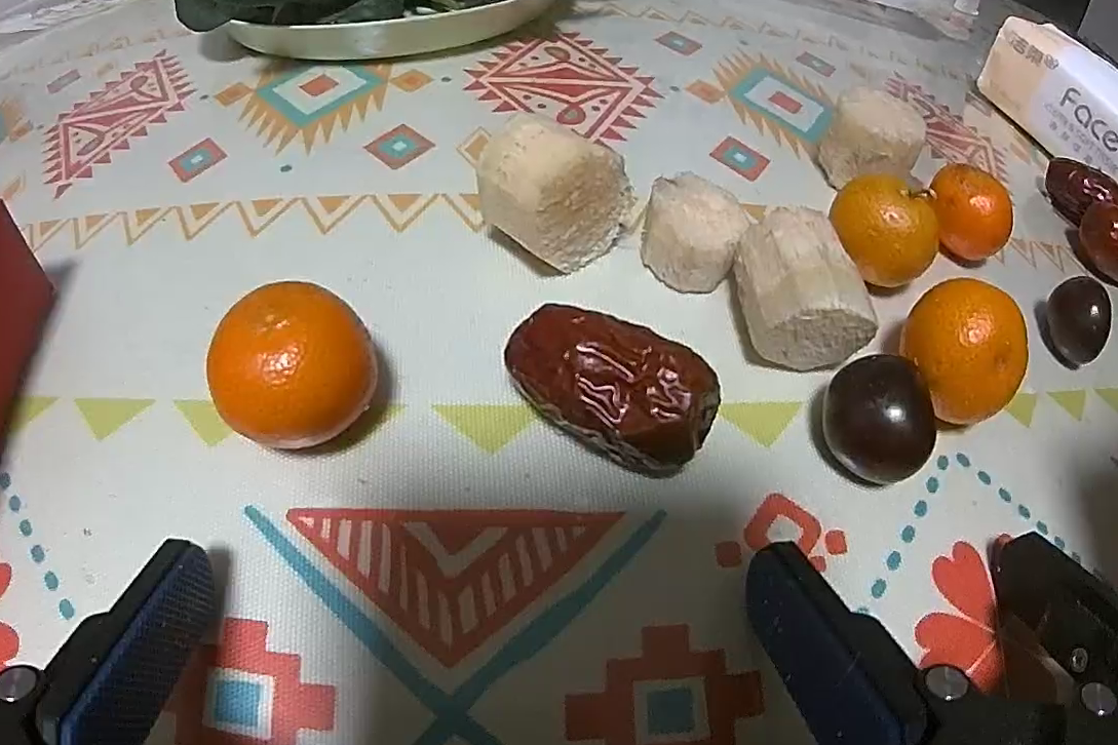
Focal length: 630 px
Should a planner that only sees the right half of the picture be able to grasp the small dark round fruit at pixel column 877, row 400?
Yes
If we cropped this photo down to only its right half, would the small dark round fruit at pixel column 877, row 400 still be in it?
Yes
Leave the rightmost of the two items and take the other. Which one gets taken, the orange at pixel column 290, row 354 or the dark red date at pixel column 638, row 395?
The orange
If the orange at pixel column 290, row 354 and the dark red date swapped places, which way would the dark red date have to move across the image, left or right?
Left
